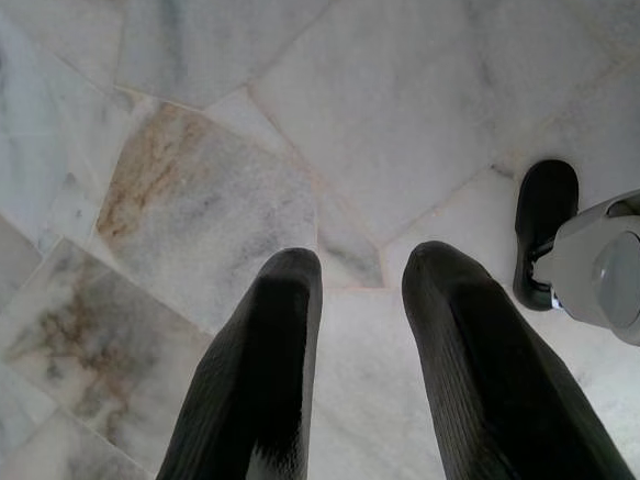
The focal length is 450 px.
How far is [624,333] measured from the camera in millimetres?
272

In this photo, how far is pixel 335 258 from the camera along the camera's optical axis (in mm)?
699

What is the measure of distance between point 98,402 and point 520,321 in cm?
99.3

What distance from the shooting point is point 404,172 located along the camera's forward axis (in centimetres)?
65.1

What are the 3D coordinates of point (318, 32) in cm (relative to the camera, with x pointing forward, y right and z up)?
(65.5, -0.2, 30.6)

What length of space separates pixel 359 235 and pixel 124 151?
437 millimetres

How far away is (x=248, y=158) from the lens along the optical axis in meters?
0.714

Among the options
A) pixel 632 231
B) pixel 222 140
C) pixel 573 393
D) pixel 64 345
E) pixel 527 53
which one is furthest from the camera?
pixel 64 345

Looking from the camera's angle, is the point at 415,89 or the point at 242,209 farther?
the point at 242,209

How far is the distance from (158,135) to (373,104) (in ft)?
1.203

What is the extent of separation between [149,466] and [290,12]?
0.855 metres

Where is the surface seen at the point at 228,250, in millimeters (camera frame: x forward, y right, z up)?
(749, -151, -18)

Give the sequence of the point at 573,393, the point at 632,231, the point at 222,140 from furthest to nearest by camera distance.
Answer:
the point at 222,140
the point at 632,231
the point at 573,393

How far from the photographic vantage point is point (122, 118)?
77.5 cm

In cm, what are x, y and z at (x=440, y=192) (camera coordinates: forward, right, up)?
(64.0, 17.4, 6.8)

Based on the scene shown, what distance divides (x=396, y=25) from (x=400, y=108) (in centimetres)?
11.6

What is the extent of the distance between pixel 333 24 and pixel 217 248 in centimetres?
39.5

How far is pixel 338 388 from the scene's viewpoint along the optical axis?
2.399ft

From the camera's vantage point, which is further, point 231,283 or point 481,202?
point 231,283

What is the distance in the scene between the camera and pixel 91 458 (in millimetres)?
923

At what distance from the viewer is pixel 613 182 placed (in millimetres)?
578

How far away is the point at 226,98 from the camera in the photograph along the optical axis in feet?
2.327

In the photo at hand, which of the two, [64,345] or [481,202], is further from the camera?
[64,345]
